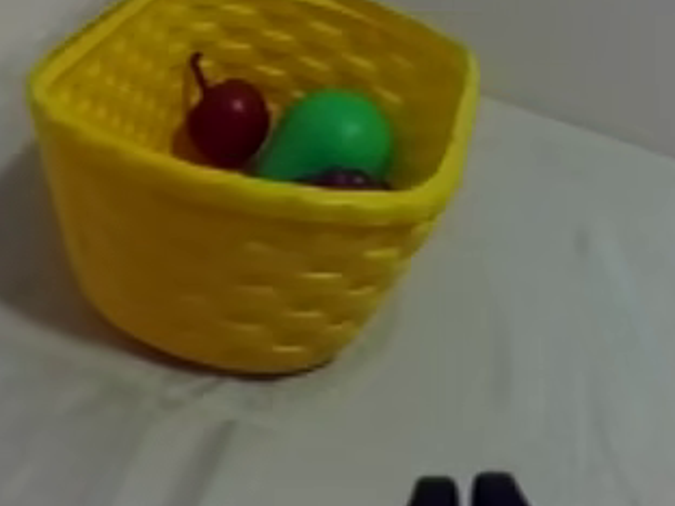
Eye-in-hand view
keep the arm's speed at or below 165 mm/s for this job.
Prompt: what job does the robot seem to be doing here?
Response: sorting toy fruit with a basket

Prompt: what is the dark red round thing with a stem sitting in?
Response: it's sitting inside the yellow basket.

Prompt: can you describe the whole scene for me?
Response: a yellow plastic basket with a woven pattern sits on a pale, whitish surface. inside it are a dark red round item with a stem, a shiny green pear-shaped item and something dark purple partly hidden by the rim. two dark gripper tips show at the bottom edge of the view.

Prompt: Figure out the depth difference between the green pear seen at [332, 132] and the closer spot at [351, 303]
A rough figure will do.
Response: 9 cm.

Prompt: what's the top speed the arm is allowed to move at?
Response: the arm can move at up to 165 mm/s.

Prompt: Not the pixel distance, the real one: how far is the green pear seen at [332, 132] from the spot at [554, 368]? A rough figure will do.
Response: 16 cm.

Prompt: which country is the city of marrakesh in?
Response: marrakesh is in morocco.

